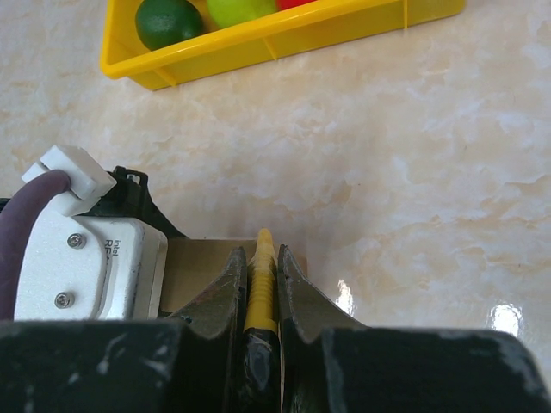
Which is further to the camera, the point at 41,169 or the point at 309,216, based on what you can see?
the point at 309,216

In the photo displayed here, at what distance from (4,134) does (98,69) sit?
191 mm

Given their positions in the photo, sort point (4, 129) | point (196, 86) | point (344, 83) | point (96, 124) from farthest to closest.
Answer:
point (4, 129), point (96, 124), point (196, 86), point (344, 83)

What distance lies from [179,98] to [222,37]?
0.365 ft

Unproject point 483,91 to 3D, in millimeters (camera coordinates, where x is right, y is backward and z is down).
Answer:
(171, -274, -97)

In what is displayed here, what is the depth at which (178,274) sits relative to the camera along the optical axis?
0.23 metres

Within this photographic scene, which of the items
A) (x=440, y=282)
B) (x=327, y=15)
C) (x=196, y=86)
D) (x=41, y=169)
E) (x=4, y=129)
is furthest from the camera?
(x=4, y=129)

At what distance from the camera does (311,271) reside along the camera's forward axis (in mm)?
294

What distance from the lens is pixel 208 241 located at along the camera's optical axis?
228 mm

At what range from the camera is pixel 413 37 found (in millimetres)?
305

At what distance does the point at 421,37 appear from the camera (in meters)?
0.30

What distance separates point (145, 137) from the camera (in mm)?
398

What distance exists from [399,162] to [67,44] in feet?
1.67

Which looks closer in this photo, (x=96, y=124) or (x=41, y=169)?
(x=41, y=169)

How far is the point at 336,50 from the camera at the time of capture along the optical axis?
1.086ft

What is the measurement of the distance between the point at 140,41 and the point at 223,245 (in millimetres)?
309

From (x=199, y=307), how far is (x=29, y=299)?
0.07m

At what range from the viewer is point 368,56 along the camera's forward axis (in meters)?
0.32

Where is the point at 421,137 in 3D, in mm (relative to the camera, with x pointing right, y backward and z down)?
(124, -284, -61)

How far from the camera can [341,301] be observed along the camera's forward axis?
0.28 m

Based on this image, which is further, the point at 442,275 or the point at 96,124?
the point at 96,124

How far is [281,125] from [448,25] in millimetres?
173

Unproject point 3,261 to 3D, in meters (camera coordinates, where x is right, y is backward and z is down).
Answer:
(-0.058, -0.072, 0.011)
